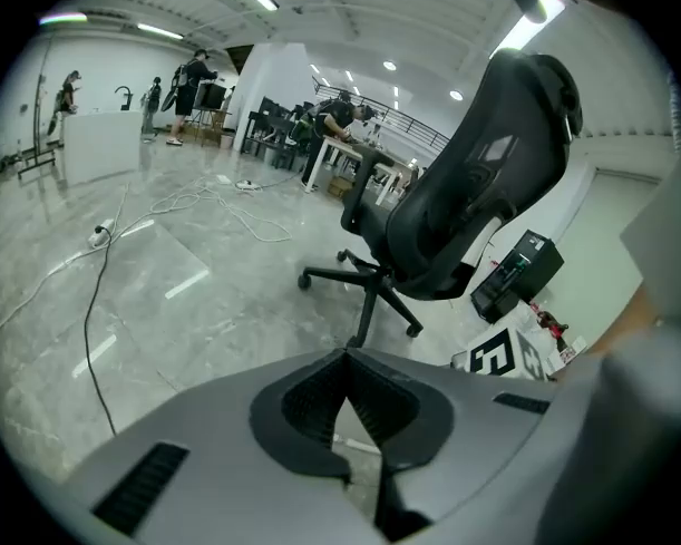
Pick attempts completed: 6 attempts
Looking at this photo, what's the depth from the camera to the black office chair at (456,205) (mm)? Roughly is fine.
Looks like 355mm.
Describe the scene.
A fisheye view shows a bright indoor workspace with a black office chair close to the gripper. Several people are standing in the background, one of them leaning over a white table. Cables run across the shiny floor, and a white box with a black-and-white marker sits on the right.
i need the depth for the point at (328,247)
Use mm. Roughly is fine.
1201mm, roughly.
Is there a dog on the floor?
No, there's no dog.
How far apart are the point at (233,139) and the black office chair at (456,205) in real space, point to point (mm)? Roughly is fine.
4454mm or so.
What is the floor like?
It is a shiny, pale grey floor with a marble-like look.
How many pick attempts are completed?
6 pick attempts are completed.
